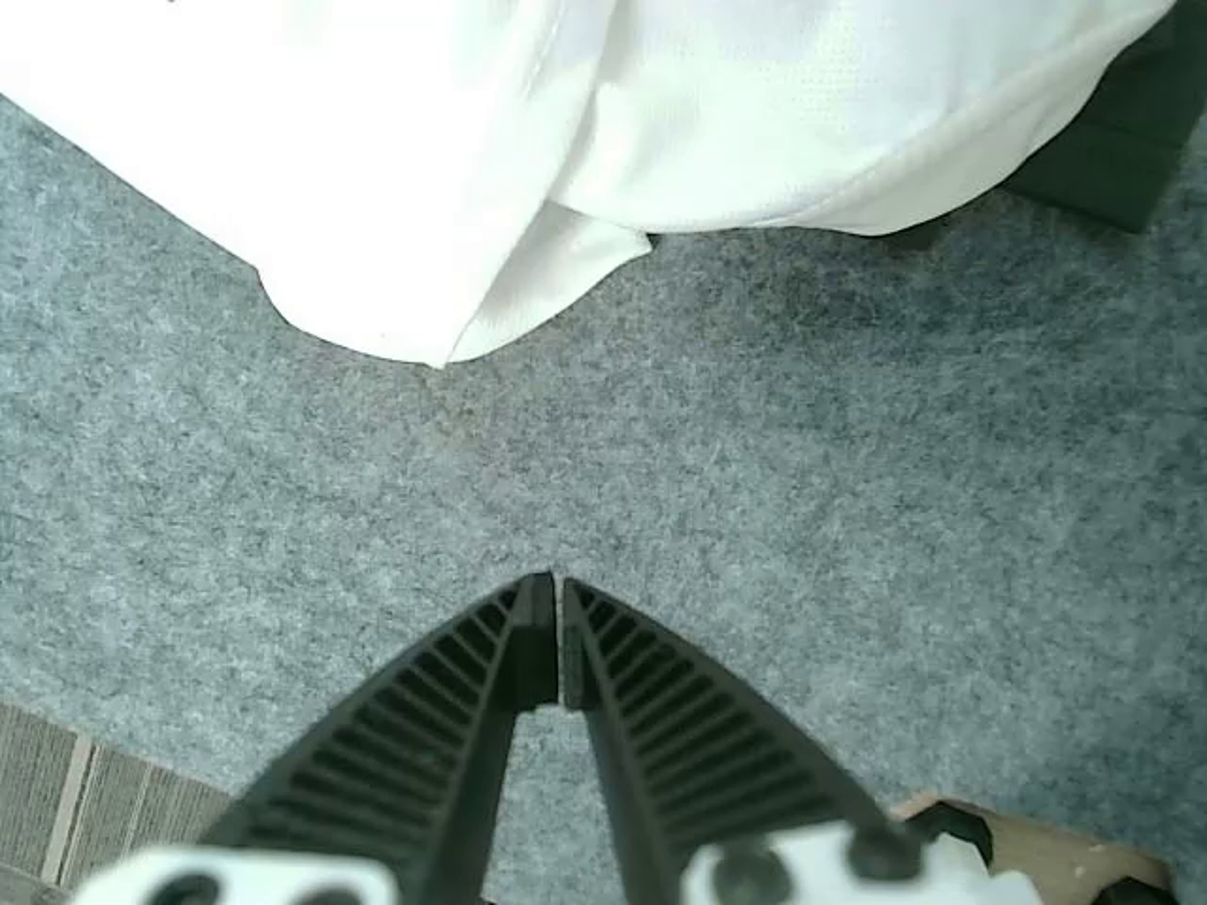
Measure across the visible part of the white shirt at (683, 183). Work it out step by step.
Actual size ≈ 20.4 cm
Opposite edges: (129, 183), (1166, 183)
Size in the image = 1166 - 129 = 1037 px
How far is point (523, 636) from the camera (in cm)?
11.7
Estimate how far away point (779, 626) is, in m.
0.22
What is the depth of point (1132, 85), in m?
0.17
